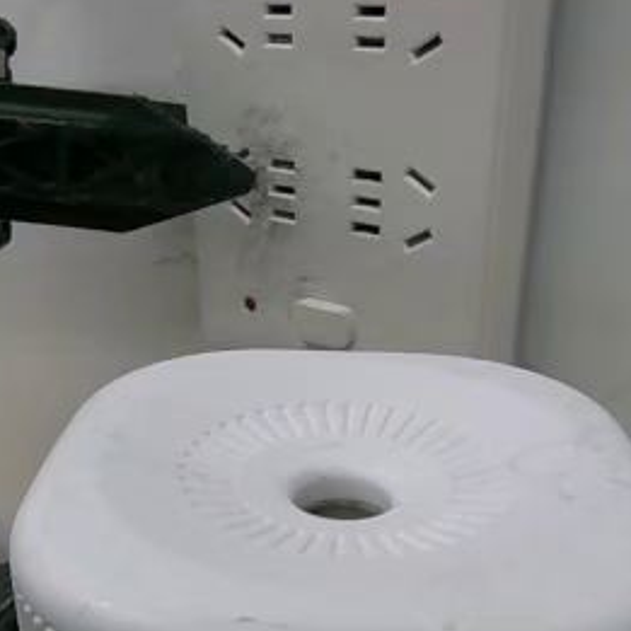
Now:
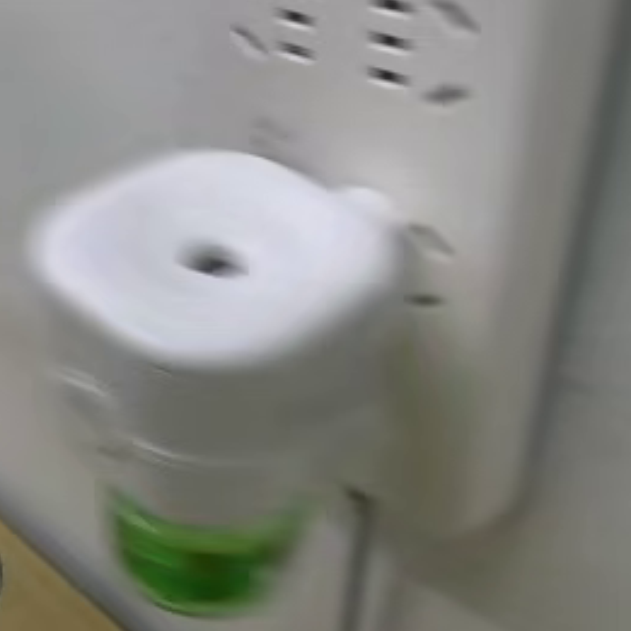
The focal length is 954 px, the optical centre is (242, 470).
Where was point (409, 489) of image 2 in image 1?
hidden
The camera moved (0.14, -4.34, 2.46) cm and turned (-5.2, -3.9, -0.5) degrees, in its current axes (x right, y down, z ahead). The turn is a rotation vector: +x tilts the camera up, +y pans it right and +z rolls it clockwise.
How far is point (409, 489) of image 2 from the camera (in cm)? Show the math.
In image 1: hidden, so can't triangulate
Estimated depth ≈ 23.2 cm
